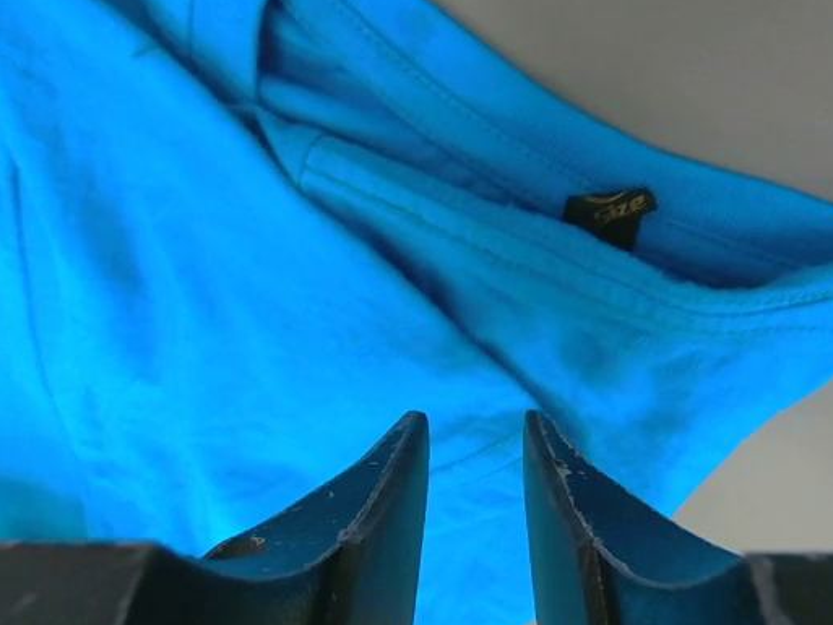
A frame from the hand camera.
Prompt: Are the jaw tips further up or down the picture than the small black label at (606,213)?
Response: down

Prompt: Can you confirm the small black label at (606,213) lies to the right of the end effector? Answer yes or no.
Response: yes

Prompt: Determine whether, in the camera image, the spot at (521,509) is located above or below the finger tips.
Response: below

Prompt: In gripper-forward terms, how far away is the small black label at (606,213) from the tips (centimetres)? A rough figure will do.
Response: 3 centimetres

